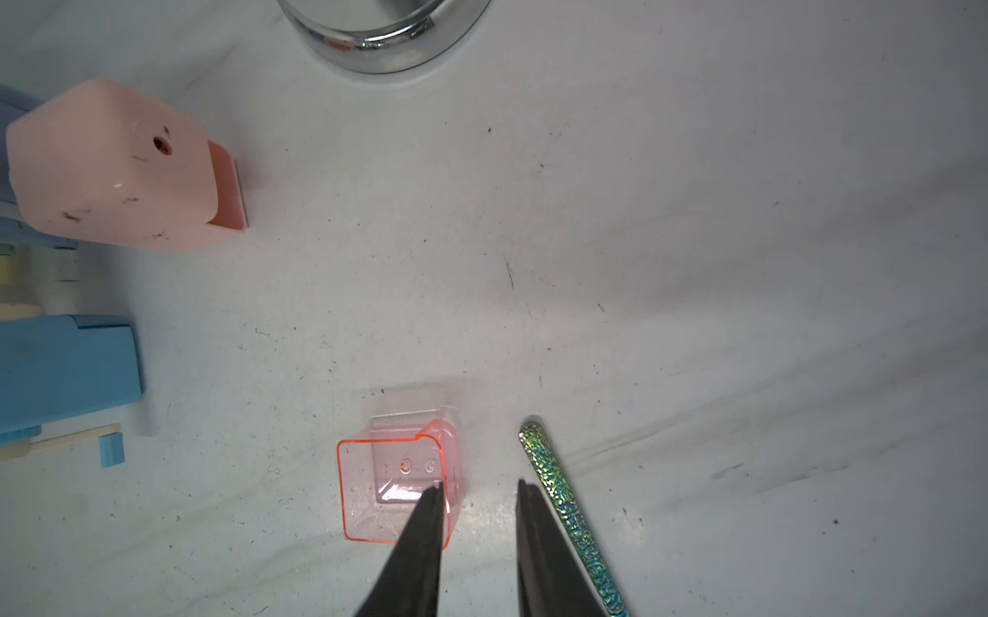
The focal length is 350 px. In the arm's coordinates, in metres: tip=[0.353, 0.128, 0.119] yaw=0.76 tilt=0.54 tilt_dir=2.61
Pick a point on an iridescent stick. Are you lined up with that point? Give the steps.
Iridescent stick: at (571, 519)
Spot straight below the gripper: (512, 413)
Offset right in the picture: about 0.032 m
Offset up in the picture: about -0.052 m
Picture right, in the arm's axes = (cos(yaw), sin(yaw)) = (cos(0.76), sin(0.76)) = (0.725, 0.689)
Picture up, in the arm's axes = (-sin(yaw), cos(yaw)) = (-0.689, 0.725)
Move = offset right * picture right + offset up * picture up = 0.032 * (0.725, 0.689) + (-0.052) * (-0.689, 0.725) = (0.059, -0.016) m
Goal = tip + move = (0.353, 0.128) + (0.059, -0.016) = (0.412, 0.112) m
Length of the move = sqrt(0.059^2 + (-0.016)^2) = 0.061 m
Lined up (within 0.02 m)? 0.061 >= 0.02, so no
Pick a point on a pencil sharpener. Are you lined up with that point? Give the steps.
Pencil sharpener: at (112, 166)
Spot straight below the gripper: (512, 413)
Offset right in the picture: about -0.168 m
Offset up in the picture: about 0.110 m
Picture right, in the arm's axes = (cos(yaw), sin(yaw)) = (cos(0.76), sin(0.76)) = (0.725, 0.689)
Picture up, in the arm's axes = (-sin(yaw), cos(yaw)) = (-0.689, 0.725)
Move = offset right * picture right + offset up * picture up = -0.168 * (0.725, 0.689) + 0.110 * (-0.689, 0.725) = (-0.198, -0.036) m
Goal = tip + move = (0.353, 0.128) + (-0.198, -0.036) = (0.155, 0.092) m
Length of the move = sqrt((-0.198)^2 + (-0.036)^2) = 0.201 m
Lined up (within 0.02 m)? 0.201 >= 0.02, so no
